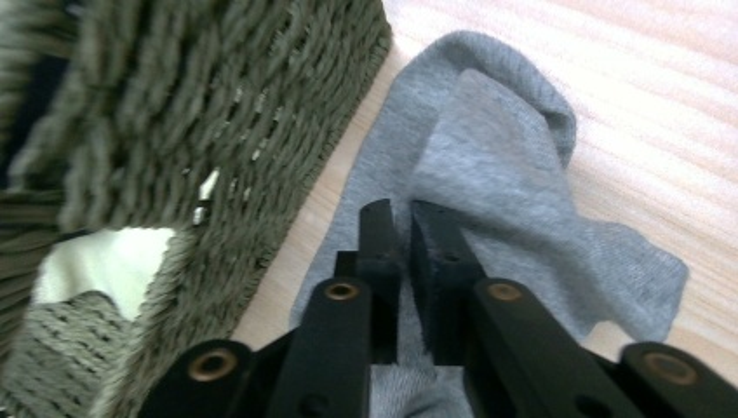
Can you tell how far the basket wall seen at (218, 105) is from the camera?
[a] 3.3 inches
[b] 5.5 inches
[c] 2.0 inches
[d] 1.2 inches
a

is the white sock seen at (96, 260) further away than 5.2 inches from cam
[a] No
[b] Yes
b

Tell me how far into the scene the surface at (610, 333) sits, measured from the camera.
[a] 2.5 inches
[b] 1.2 inches
[c] 9.7 inches
[d] 4.9 inches
d

Which is nearer to the camera, would you say: the surface at (700, 340) or the surface at (63, 194)?
[a] the surface at (63, 194)
[b] the surface at (700, 340)
a

Compare the depth of the surface at (653, 182) and the surface at (84, 305). Which is farther?
[a] the surface at (653, 182)
[b] the surface at (84, 305)
b

Of the surface at (150, 79) and the surface at (571, 154), which sits deeper in the scene?
[a] the surface at (571, 154)
[b] the surface at (150, 79)
a

If you stretched a string from the surface at (150, 79) straight to the surface at (610, 333), how long would it be?
[a] 5.8 inches
[b] 11.9 inches
a

